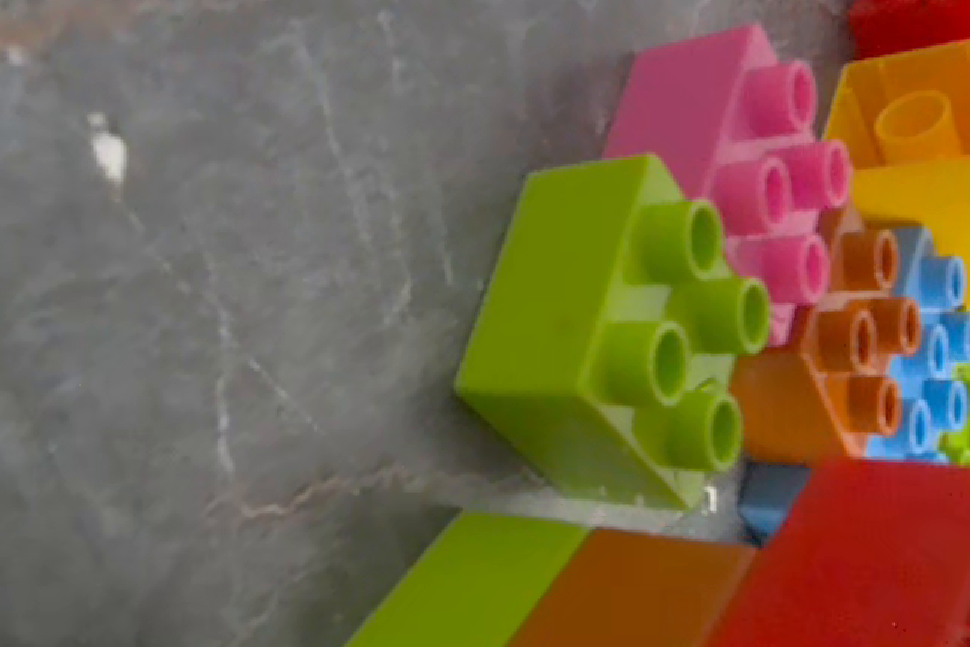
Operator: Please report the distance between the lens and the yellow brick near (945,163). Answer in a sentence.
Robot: The camera sees the yellow brick near (945,163) at a depth of 18.7 centimeters.
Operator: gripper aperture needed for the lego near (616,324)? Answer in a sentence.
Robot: A gripper closing on the lego near (616,324) needs an opening of about 3.5 centimeters.
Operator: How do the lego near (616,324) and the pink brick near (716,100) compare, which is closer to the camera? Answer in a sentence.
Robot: Between the lego near (616,324) and the pink brick near (716,100), the one more in the foreground is the lego.
